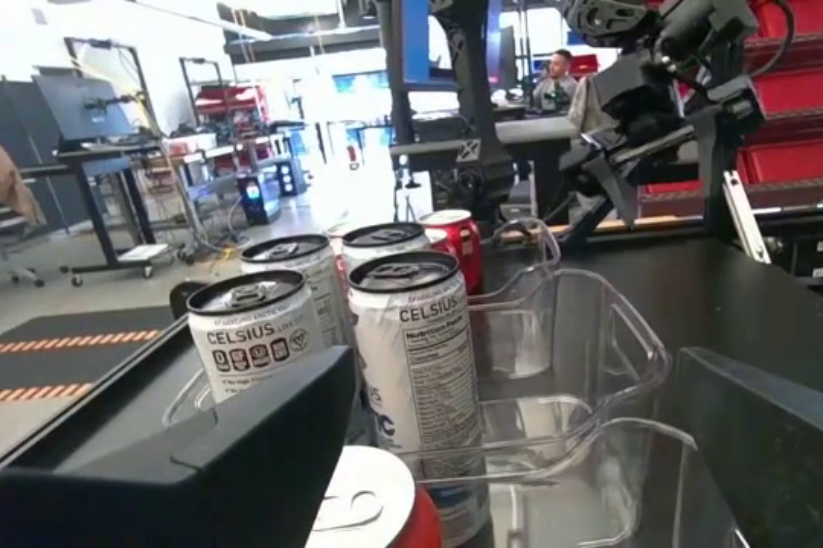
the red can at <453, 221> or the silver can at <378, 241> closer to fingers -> the silver can
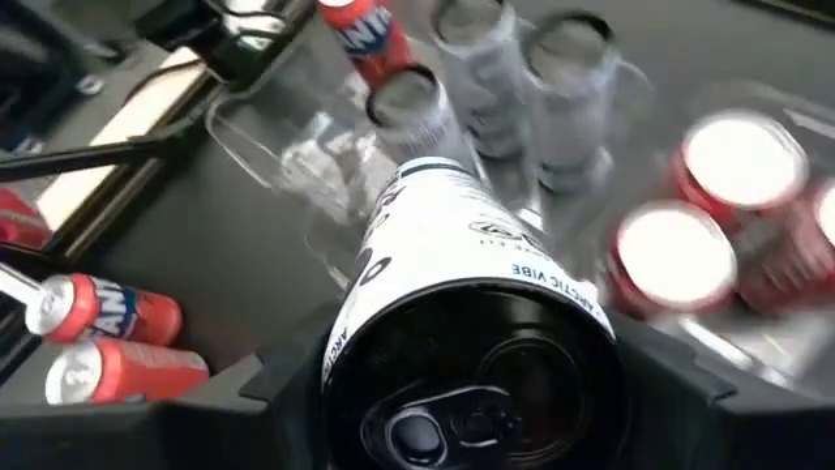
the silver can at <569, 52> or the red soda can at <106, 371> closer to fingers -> the silver can
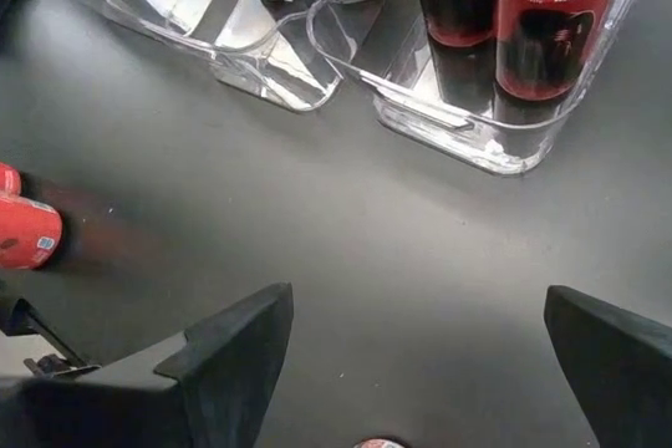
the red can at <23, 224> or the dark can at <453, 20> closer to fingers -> the dark can
